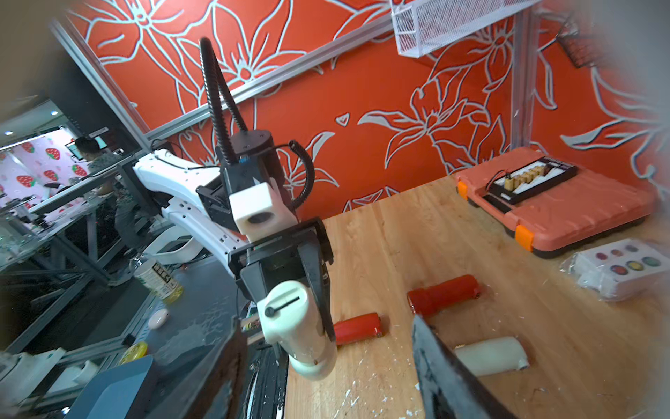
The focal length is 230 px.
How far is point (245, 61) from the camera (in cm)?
60.7
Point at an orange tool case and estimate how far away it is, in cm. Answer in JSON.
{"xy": [580, 204], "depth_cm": 42.4}
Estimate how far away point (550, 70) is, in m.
0.580
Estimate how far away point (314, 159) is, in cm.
74.2
